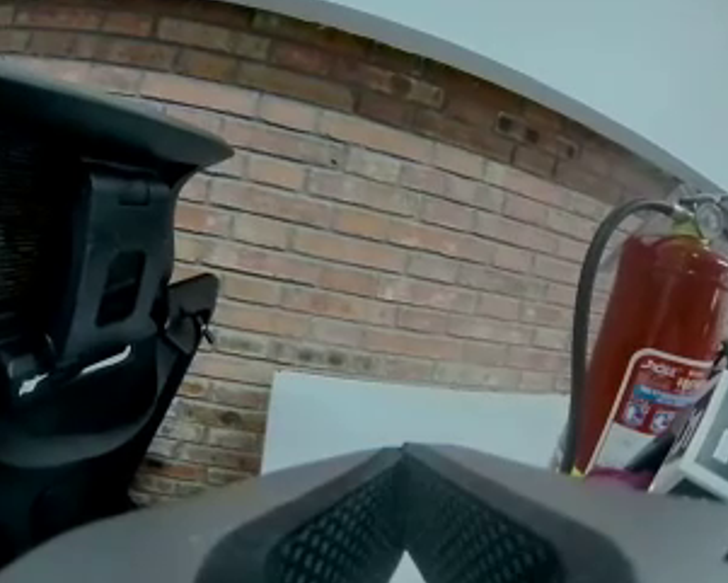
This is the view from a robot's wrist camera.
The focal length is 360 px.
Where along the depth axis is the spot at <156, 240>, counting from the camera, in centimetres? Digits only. 20.5
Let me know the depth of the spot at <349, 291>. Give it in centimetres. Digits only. 76.0
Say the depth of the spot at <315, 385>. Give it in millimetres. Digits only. 741
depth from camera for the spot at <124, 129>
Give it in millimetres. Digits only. 163
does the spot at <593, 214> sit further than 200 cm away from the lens No.
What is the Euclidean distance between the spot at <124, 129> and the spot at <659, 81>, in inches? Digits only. 39.3
